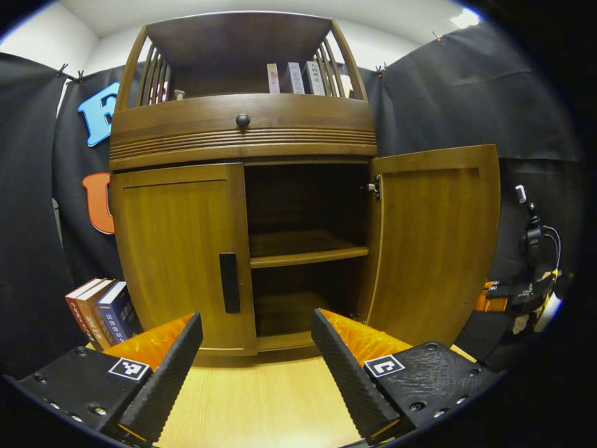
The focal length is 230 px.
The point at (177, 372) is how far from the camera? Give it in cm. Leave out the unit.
7.8
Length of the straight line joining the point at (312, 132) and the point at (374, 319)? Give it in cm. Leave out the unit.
50.7
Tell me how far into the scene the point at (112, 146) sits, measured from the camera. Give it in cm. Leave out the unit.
30.6
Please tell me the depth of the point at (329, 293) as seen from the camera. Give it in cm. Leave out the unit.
79.7
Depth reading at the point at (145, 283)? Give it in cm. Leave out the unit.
38.6
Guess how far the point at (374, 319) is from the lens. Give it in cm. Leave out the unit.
48.9
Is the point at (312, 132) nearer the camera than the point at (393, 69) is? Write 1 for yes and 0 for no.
1
